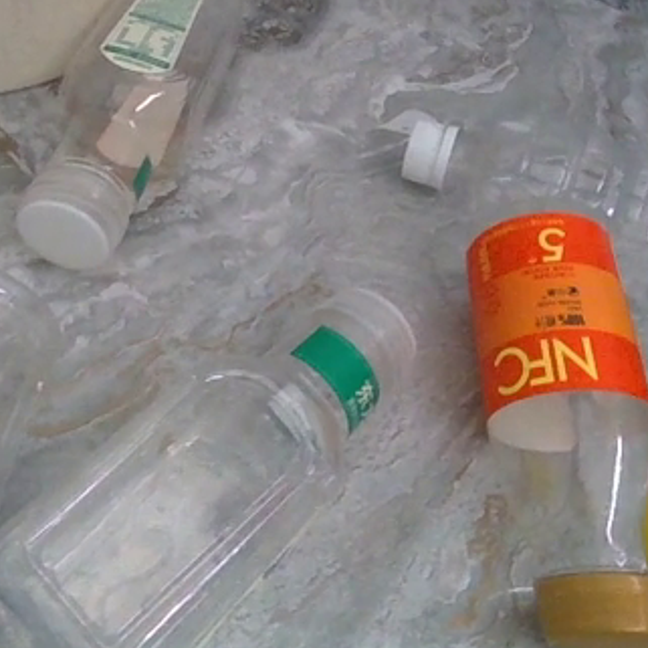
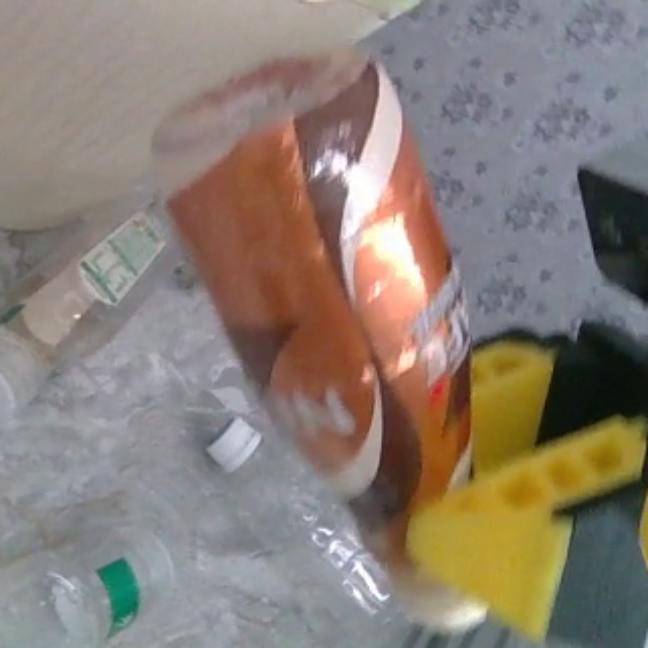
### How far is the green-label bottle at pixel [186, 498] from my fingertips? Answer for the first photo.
approximately 0.133 meters

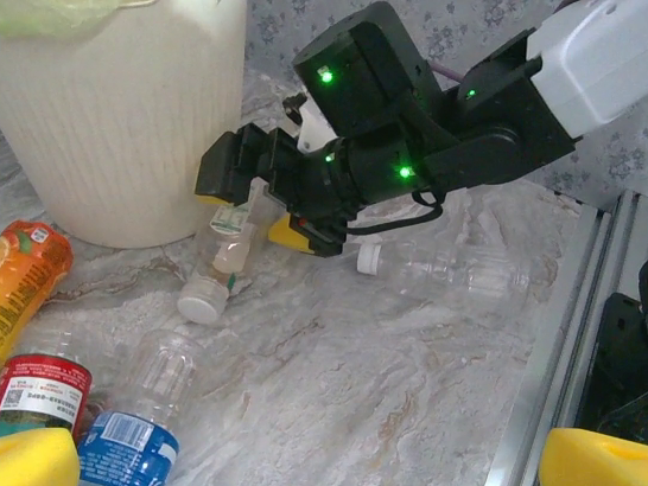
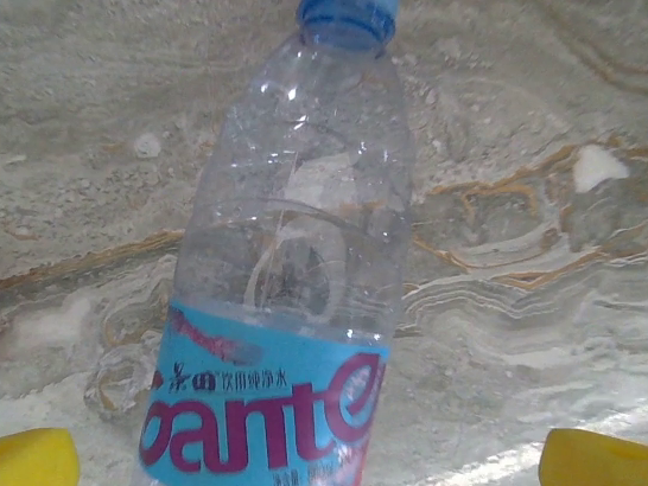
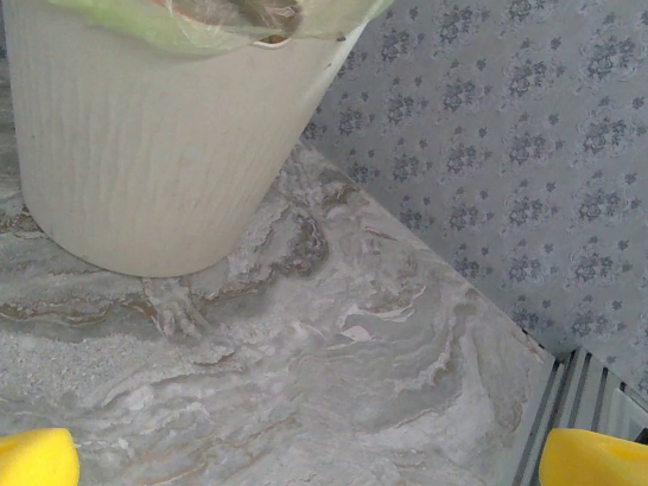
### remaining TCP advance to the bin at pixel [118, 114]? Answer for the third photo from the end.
approximately 0.307 meters

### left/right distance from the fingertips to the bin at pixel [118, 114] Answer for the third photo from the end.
left: 0.146 meters

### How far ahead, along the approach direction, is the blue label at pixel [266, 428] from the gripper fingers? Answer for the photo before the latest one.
approximately 0.021 meters

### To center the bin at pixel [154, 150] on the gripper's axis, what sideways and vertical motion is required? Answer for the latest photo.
left: 0.102 meters, then up: 0.016 meters

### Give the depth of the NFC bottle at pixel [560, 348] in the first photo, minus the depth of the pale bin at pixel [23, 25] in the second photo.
-0.077 meters

